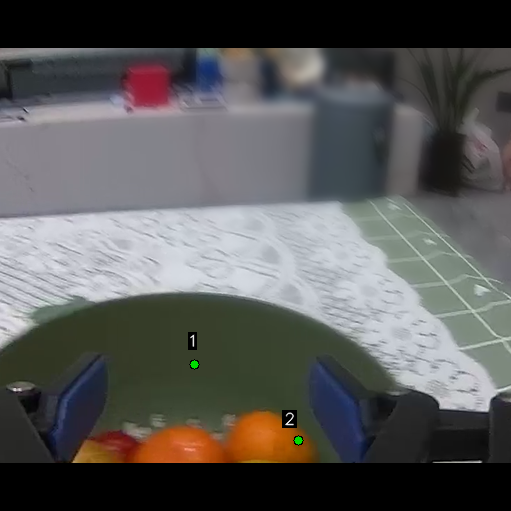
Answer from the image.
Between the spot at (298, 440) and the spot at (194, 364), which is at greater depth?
the spot at (194, 364)
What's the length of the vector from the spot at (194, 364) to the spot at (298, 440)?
about 0.08 m
